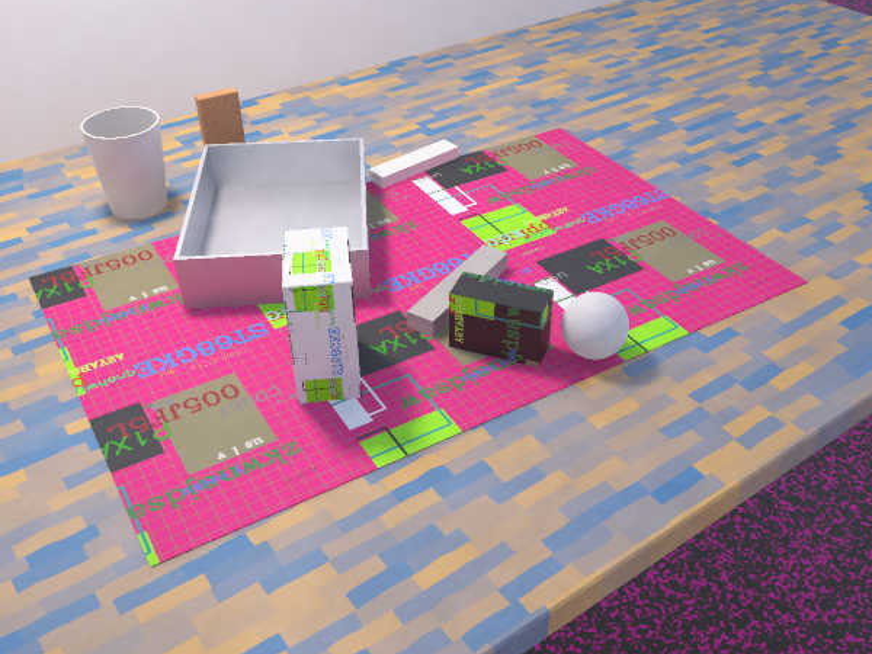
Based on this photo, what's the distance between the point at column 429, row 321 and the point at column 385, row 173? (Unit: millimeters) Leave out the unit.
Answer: 279
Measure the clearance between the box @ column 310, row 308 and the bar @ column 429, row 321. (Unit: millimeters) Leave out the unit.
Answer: 47
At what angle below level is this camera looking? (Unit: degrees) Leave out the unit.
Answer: 38
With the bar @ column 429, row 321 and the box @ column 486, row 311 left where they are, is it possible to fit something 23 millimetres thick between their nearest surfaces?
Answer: nope
